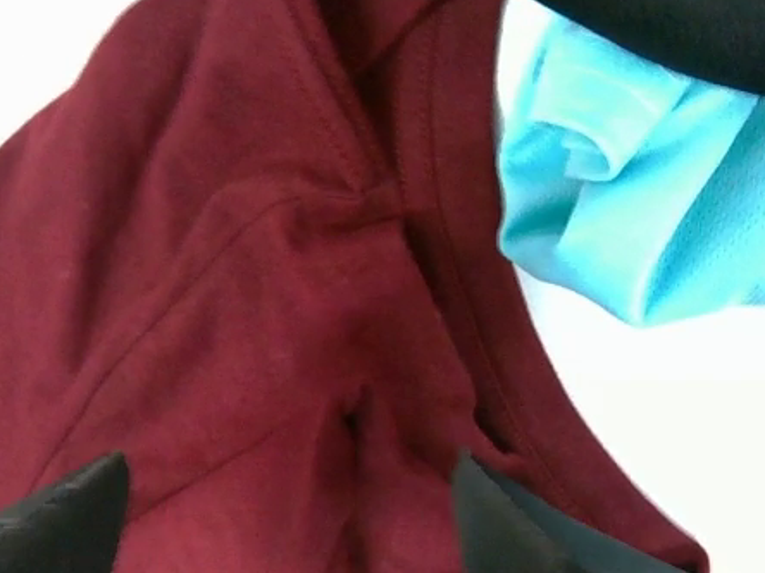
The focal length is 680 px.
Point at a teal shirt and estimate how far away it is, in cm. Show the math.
Position in the image: (646, 181)
Edges: (629, 325), (716, 87)
Apparent size = sqrt((716 - 629)^2 + (325 - 87)^2) = 253 px
Actual size: about 4.6 cm
Depth = focal length * actual size / apparent size = 680 * 4.6 / 253 = 12.4 cm
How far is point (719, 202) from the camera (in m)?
0.125
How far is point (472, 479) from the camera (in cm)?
13.5
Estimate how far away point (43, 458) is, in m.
0.242
